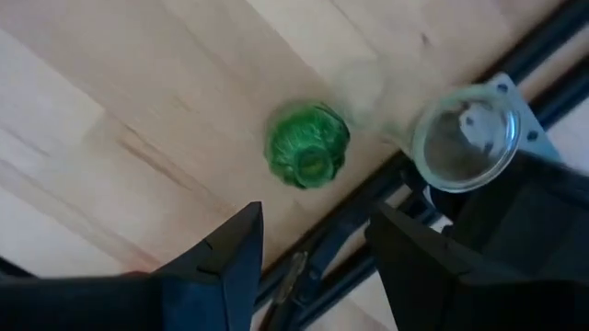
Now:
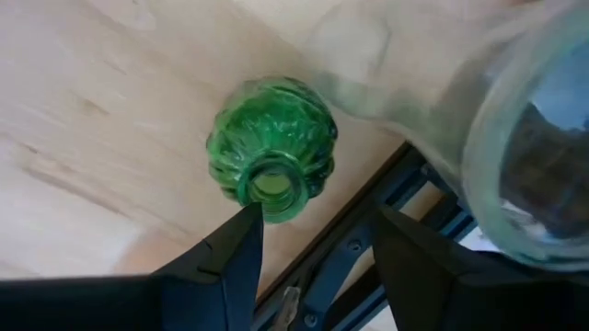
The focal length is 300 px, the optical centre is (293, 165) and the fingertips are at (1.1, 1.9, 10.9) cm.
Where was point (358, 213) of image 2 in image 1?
[355, 201]
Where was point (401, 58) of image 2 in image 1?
[393, 99]
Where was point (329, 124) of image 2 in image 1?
[346, 133]
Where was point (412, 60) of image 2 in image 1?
[398, 100]
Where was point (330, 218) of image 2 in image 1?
[335, 203]
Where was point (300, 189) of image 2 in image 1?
[328, 168]
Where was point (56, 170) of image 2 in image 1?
[140, 145]
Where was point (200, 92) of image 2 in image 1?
[257, 104]
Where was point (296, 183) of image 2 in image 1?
[327, 165]
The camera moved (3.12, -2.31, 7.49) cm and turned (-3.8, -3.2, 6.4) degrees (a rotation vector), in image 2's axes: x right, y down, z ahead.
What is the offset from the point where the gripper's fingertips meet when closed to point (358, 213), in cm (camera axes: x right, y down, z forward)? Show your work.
Match in image 1: (355, 201)
Lens distortion: small
With the camera's turn undone = (355, 201) rotated by (3.8, 3.2, -6.4) degrees = (375, 173)
Shift in y = 173 - 213 = -40 px
Pixels from centre = 173 - 165 = 8 px
Depth = (focal length · move down - pixels from centre · move ahead) / shift = (300 · (-2.31) - 8 · 7.49) / (-40) = (-693 - 59.92) / (-40) = -752.92 / (-40) = 18.8 cm
Right of the camera = (x - centre x) · depth / focal length = (358 - 293) · 18.8 / 300 = 4.1 cm
Down from the camera = (y - centre y) · depth / focal length = (213 - 165) · 18.8 / 300 = 3.0 cm
Offset = (right, down, depth) - fingertips = (4.1, 3.0, 18.8) - (1.1, 1.9, 10.9) = (3.0, 1.1, 7.9) cm
Between the fingers? no
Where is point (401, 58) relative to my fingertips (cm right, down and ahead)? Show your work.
Match in image 1: (393, 99)
Lens distortion: small
With the camera's turn undone = (393, 99) rotated by (3.8, 3.2, -6.4) degrees = (405, 64)
Shift in y = 64 - 58 = 6 px, too small to triangulate
Estimated depth ≈ 16.6 cm
Right of the camera = (x - centre x) · depth / focal length = (401 - 293) · 16.6 / 300 = 6.0 cm
Down from the camera = (y - centre y) · depth / focal length = (58 - 165) · 16.6 / 300 = -5.9 cm
Offset = (right, down, depth) - fingertips = (6.0, -5.9, 16.6) - (1.1, 1.9, 10.9) = (4.9, -7.8, 5.7) cm
Between the fingers? no
